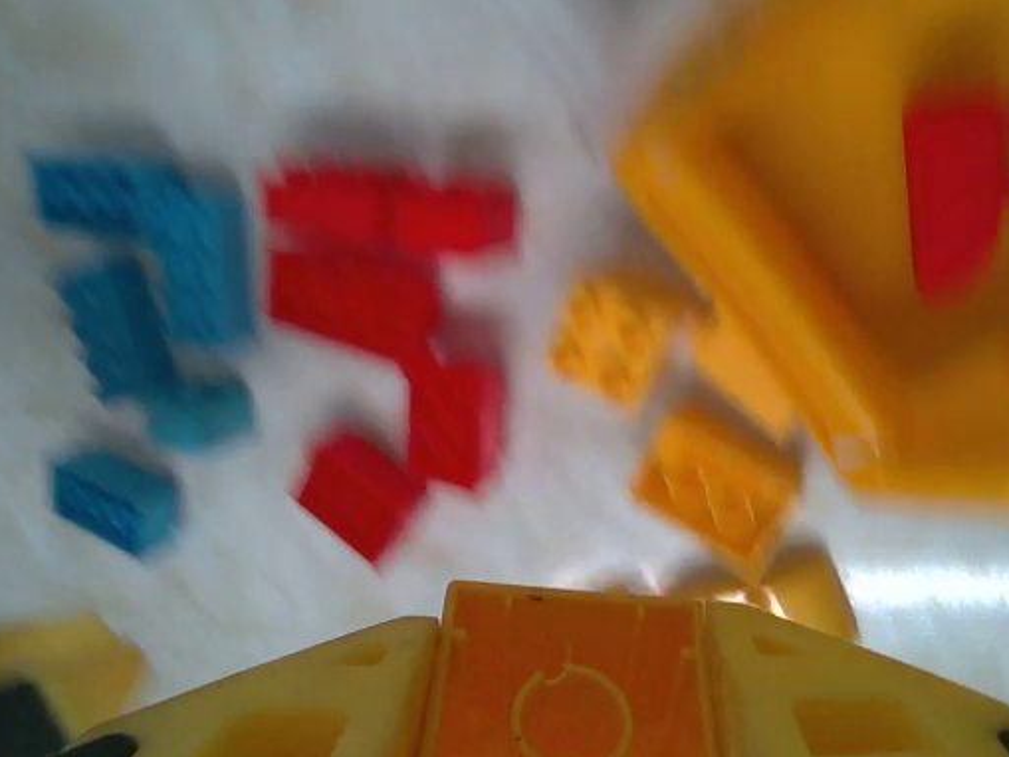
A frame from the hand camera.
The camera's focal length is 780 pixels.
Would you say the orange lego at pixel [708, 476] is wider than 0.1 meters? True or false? false
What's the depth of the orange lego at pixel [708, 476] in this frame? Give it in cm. 24.5 centimeters
